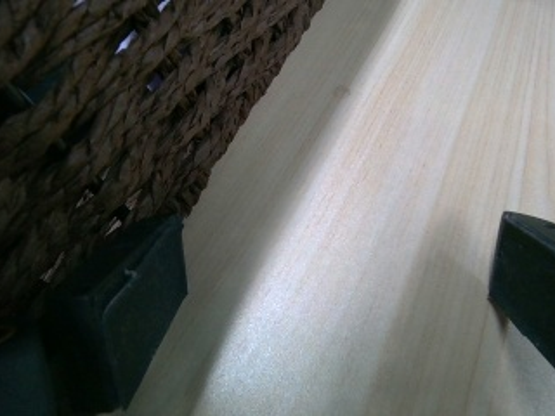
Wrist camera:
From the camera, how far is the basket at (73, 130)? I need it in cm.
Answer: Around 8.0 cm.
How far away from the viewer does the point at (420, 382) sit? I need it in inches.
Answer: I'd estimate 3.6 in.
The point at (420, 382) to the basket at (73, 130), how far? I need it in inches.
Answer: Just about 3.8 in.
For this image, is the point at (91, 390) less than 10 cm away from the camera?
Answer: Yes.
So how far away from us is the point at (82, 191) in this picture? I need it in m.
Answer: 0.085 m.
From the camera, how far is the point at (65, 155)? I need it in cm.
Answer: Maybe 8.0 cm.
